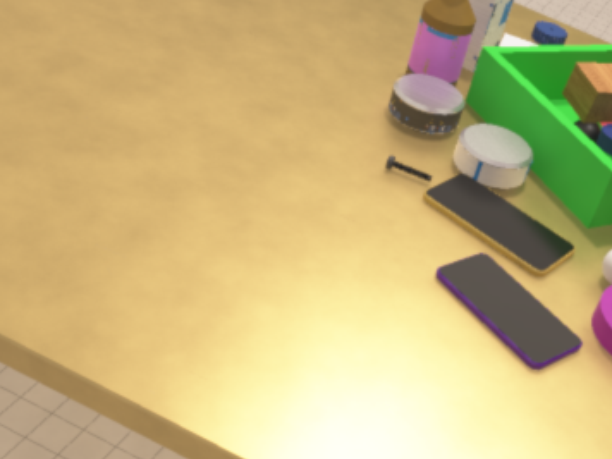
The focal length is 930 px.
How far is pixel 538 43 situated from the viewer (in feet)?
4.37

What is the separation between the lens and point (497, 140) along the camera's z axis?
3.318 feet

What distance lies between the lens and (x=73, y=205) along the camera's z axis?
849mm

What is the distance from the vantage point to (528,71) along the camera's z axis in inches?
44.82

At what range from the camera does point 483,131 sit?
1.02 m

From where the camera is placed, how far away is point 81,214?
84.1 cm
